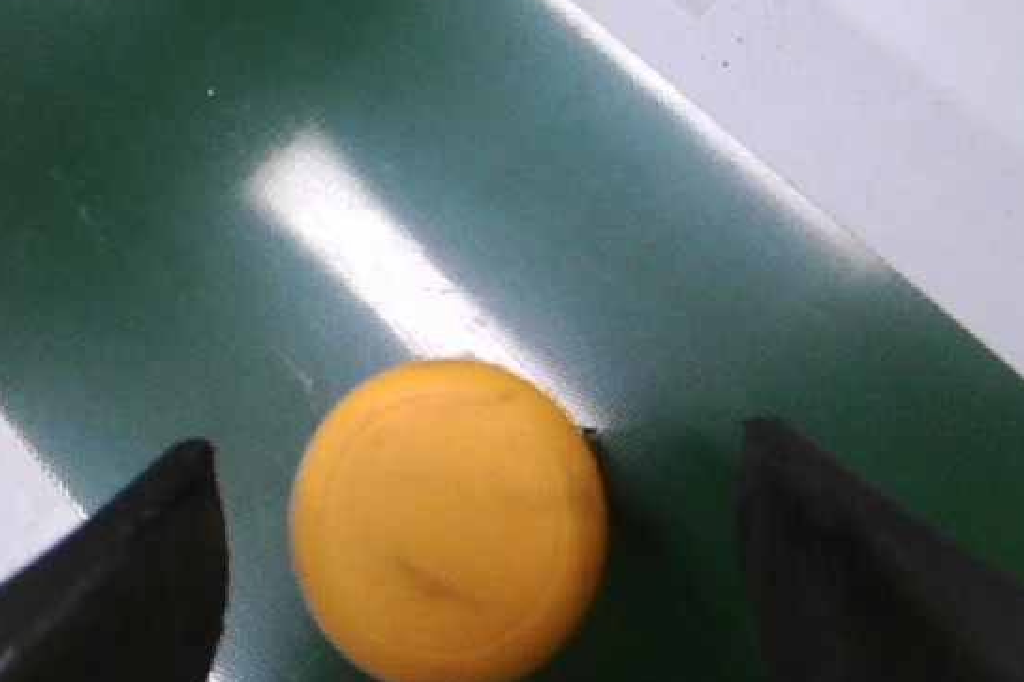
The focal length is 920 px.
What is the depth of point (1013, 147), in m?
0.256
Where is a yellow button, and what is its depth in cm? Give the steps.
Position in the image: (448, 495)
Edges: (292, 527), (605, 527)
Size in pixels = 605 - 292 = 313 px
Actual size ≈ 4.4 cm
Depth = focal length · actual size / size in pixels = 920 · 4.4 / 313 = 12.9 cm
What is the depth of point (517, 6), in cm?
20.3
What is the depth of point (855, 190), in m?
0.257
